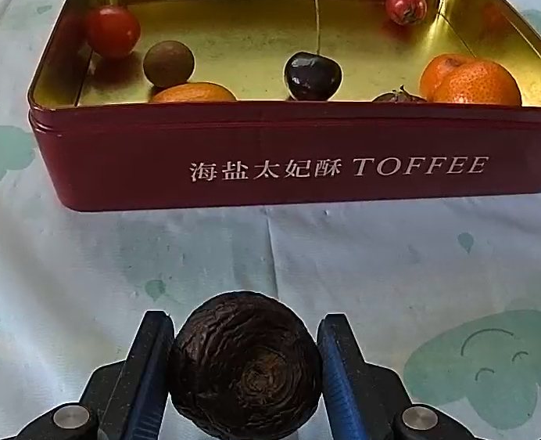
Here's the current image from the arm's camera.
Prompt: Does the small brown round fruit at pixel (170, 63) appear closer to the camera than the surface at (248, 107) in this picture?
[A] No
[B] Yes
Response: A

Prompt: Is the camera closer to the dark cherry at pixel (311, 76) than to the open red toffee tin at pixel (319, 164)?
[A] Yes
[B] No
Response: B

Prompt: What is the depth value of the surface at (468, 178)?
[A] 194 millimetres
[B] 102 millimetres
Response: A

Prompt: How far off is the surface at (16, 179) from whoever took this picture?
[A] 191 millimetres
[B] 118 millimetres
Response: A

